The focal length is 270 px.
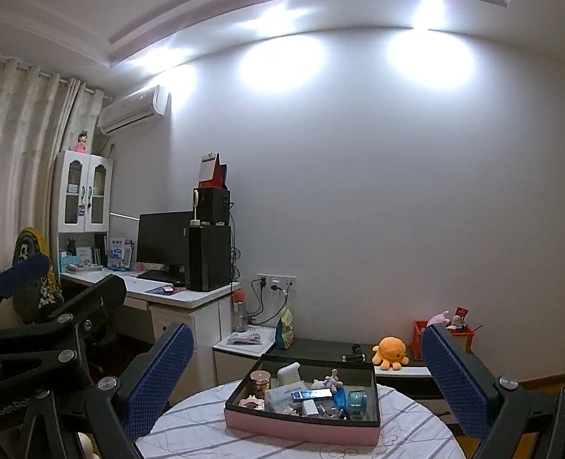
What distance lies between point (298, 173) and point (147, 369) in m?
1.606

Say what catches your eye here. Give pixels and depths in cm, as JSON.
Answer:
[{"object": "low dark bench", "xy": [320, 350], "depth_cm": 139.9}, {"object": "teal tape dispenser", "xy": [357, 401], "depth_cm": 42.8}, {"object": "orange plush", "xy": [391, 353], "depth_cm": 115.4}, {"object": "small figurine", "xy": [332, 381], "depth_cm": 51.7}, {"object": "blue-and-white tube", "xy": [313, 395], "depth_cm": 45.8}, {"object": "rose-gold jar", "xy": [260, 381], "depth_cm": 50.6}]

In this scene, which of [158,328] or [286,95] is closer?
[158,328]

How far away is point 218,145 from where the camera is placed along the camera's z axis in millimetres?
1823

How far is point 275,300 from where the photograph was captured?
64.67 inches

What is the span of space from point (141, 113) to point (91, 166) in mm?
666

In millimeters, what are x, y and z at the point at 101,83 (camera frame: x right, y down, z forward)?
(-1889, -1529, 2061)

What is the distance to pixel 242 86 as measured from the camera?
70.28 inches

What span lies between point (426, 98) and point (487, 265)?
42.99 inches

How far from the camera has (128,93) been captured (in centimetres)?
224.8

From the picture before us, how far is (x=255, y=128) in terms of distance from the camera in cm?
173.4

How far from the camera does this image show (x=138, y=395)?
0.071 metres

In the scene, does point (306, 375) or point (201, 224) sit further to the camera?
point (201, 224)

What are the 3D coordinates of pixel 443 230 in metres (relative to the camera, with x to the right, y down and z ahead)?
(0.912, -0.006, 1.361)

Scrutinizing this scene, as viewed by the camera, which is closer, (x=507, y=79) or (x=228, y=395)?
(x=228, y=395)

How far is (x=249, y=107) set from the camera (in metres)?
1.757

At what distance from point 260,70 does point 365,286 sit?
1648 millimetres

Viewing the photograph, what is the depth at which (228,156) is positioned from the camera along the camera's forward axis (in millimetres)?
1789
